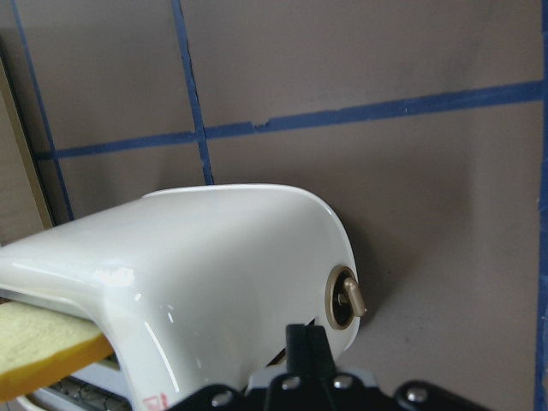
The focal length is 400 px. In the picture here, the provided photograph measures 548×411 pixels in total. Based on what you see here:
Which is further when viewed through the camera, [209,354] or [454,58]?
[454,58]

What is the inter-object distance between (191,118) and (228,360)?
0.22m

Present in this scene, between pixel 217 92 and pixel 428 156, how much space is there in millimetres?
166

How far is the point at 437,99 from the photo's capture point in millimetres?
224

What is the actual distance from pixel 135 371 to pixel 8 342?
6.2 cm

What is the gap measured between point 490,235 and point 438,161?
5.2cm

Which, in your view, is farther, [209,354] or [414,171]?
[414,171]

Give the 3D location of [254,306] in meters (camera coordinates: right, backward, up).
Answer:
(-0.012, -0.189, -0.050)

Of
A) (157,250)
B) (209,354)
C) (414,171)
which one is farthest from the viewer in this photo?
(414,171)

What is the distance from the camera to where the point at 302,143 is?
28.0cm

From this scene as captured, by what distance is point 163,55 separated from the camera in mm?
329

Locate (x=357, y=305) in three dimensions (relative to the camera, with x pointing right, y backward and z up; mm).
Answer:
(48, -241, -62)

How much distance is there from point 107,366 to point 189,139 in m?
0.20

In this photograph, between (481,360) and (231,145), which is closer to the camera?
(481,360)

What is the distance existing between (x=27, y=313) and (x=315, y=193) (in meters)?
0.19

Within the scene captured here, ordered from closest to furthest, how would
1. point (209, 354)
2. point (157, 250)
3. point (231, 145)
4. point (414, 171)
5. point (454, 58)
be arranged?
point (209, 354)
point (157, 250)
point (454, 58)
point (414, 171)
point (231, 145)

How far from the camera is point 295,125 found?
0.28 m

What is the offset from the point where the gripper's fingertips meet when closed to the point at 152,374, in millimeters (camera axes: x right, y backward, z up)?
(-64, -6, -12)

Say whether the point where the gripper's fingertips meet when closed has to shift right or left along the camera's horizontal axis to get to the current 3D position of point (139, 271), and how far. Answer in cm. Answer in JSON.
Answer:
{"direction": "left", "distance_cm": 7.3}

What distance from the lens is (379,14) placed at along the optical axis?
0.23m

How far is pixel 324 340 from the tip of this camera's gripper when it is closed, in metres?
0.02

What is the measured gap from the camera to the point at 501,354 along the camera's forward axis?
24.5 cm

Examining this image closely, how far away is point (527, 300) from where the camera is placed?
228mm

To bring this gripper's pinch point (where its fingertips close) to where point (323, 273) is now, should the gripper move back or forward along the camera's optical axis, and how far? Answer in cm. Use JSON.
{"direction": "forward", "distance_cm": 7.7}

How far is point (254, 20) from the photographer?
0.27 metres

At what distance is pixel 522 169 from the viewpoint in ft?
0.69

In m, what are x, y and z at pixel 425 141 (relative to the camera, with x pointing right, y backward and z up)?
(0.087, -0.235, 0.036)
